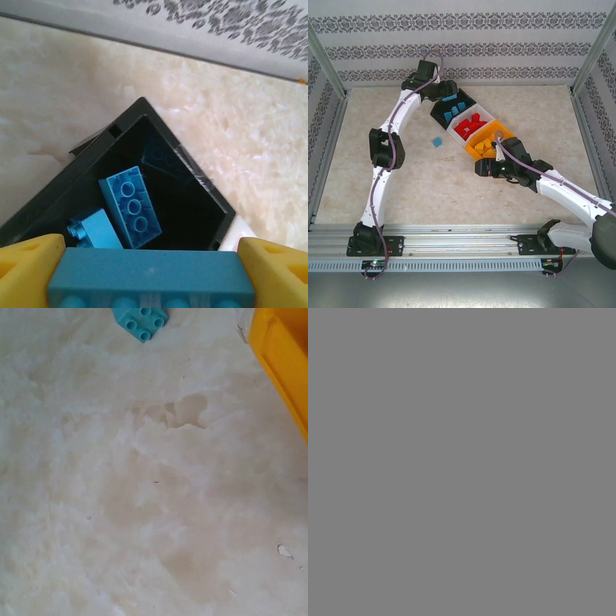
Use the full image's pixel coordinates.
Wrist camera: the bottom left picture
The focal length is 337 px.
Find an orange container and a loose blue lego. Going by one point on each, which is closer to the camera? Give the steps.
Orange container: at (307, 414), depth ≈ 16.9 cm
Loose blue lego: at (141, 318), depth ≈ 26.6 cm
Comparison: 16.9 < 26.6
Closer: orange container
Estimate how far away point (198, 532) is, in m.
0.238
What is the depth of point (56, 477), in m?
0.332
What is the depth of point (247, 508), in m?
0.221
